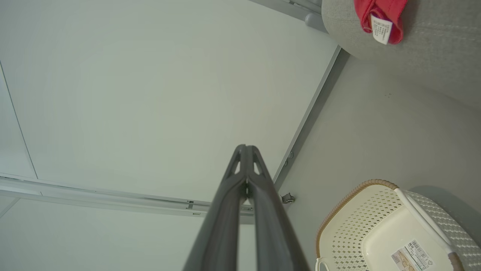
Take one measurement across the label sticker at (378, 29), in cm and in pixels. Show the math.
Real span: about 2.2 cm
Edge pixels: (375, 39), (382, 19)
Span in the image = sqrt((382 - 375)^2 + (39 - 19)^2) = 21 px
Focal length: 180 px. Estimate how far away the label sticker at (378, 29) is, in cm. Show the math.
Distance from the camera = focal length * real span / span in the image = 180 * 2.2 / 21 = 18.9 cm
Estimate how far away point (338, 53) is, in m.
0.679
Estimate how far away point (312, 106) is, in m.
0.785
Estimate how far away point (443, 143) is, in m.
0.379
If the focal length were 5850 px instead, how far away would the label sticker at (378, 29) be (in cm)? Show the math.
Distance from the camera = focal length * real span / span in the image = 5850 * 2.2 / 21 = 612.9 cm
